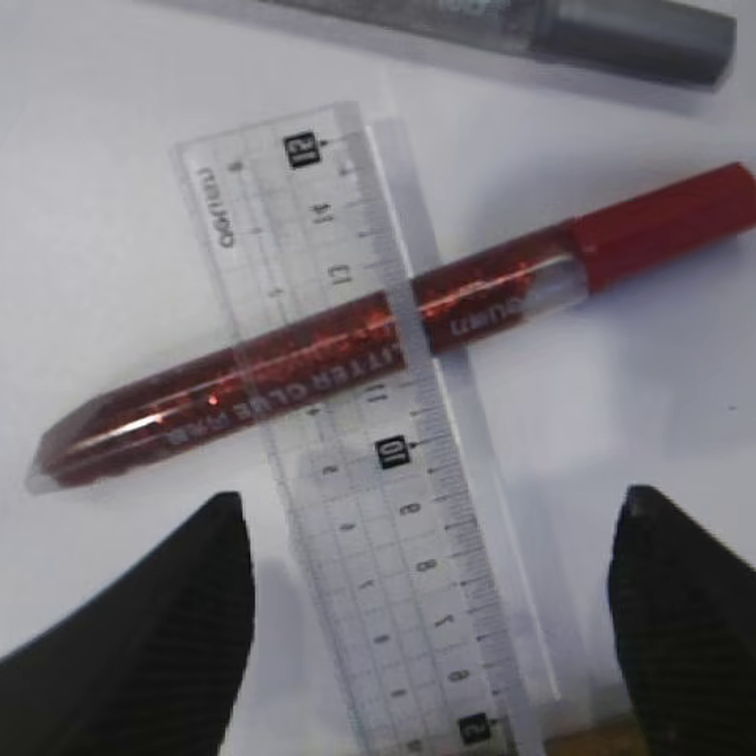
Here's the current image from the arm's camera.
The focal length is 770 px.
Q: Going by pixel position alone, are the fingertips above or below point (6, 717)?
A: above
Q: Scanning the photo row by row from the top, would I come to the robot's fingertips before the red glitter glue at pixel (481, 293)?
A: no
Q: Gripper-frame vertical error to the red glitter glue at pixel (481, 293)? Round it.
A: up: 3 cm
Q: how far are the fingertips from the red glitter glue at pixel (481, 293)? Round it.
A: approx. 4 cm
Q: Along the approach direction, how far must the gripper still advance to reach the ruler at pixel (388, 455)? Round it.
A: approx. 1 cm
